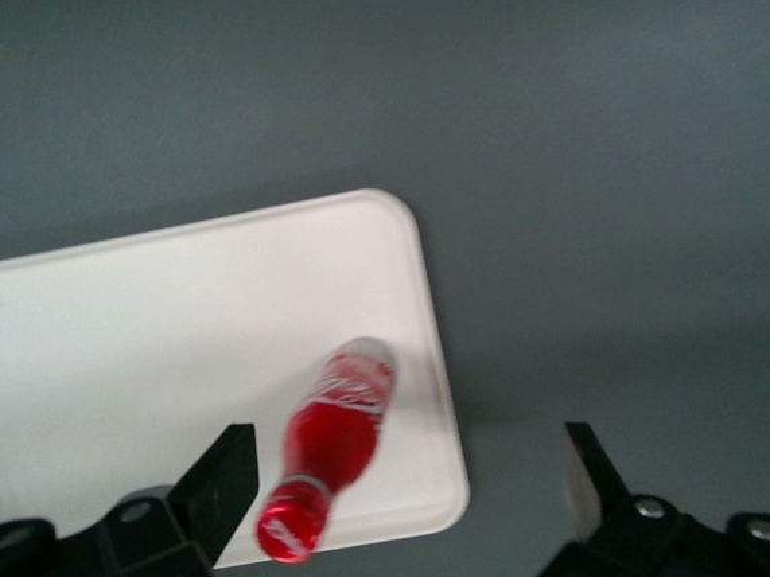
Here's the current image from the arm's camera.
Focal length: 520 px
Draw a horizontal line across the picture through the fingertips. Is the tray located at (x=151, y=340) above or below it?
In the picture, the tray located at (x=151, y=340) is above the fingertips.

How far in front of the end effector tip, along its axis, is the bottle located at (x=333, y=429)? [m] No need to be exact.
0.10 m more.

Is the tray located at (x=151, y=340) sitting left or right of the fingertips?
I'm going with left.

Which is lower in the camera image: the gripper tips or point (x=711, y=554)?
In the camera image, point (x=711, y=554) appears lower than the gripper tips.

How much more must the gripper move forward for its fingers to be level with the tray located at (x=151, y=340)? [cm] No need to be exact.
22 cm or so.

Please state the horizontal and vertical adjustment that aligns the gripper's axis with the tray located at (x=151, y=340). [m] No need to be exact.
It's 0.20 m left and 0.04 m down.

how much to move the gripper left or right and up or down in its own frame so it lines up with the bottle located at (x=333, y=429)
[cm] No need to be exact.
Go 4 cm left and 5 cm down.

